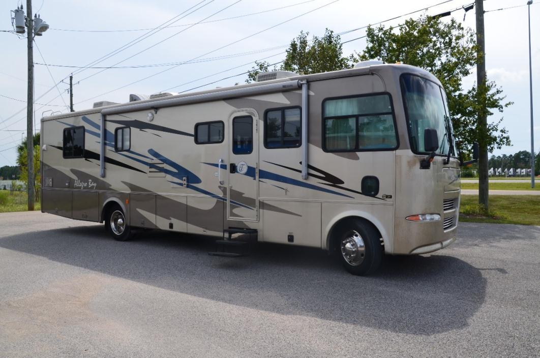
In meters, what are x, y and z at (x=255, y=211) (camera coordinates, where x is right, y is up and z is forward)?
(-0.26, -0.57, 7.65)

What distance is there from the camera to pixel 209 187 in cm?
830

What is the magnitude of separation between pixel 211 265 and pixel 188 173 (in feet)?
6.62

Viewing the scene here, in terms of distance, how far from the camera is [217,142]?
27.0 feet

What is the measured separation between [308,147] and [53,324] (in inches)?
169

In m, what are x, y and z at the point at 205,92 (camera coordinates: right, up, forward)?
(-1.23, 1.66, 8.43)

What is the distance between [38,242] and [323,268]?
21.8ft

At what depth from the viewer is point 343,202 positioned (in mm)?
6699

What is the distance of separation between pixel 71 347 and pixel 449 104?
1188 cm

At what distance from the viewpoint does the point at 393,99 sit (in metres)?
6.34

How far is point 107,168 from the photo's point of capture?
33.6 feet

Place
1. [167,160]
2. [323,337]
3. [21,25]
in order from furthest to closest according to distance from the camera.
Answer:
[21,25]
[167,160]
[323,337]

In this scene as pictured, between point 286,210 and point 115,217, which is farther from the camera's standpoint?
point 115,217

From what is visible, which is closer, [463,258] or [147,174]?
[463,258]

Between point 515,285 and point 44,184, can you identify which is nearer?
point 515,285

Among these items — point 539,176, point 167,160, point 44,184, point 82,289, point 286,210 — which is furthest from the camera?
point 539,176

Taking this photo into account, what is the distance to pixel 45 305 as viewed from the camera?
5.39 m

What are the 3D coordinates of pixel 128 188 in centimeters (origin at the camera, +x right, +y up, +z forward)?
(-315, -22, 982)

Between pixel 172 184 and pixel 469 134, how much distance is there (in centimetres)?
931

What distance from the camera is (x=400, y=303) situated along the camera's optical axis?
539 cm

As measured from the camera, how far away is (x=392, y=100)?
6.34 meters

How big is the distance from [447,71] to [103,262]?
11113mm

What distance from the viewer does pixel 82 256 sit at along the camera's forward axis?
8414mm
